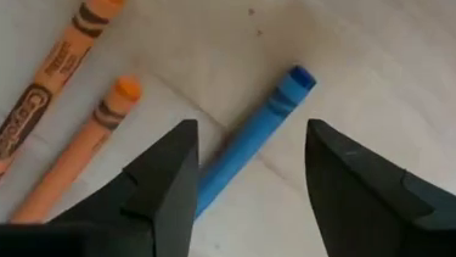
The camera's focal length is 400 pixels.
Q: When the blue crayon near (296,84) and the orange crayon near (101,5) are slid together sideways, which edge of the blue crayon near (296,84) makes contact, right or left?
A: left
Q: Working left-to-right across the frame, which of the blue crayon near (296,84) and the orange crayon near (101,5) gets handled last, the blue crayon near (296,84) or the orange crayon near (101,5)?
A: the blue crayon
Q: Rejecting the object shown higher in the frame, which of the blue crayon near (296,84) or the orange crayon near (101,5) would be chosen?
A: the blue crayon
